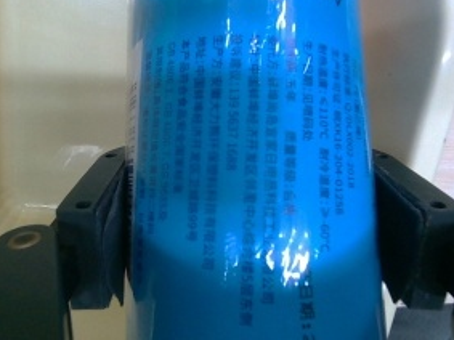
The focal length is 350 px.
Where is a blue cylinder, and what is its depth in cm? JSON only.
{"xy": [252, 154], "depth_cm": 6.3}
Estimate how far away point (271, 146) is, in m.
0.06
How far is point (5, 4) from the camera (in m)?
0.19
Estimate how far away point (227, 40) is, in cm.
6.4
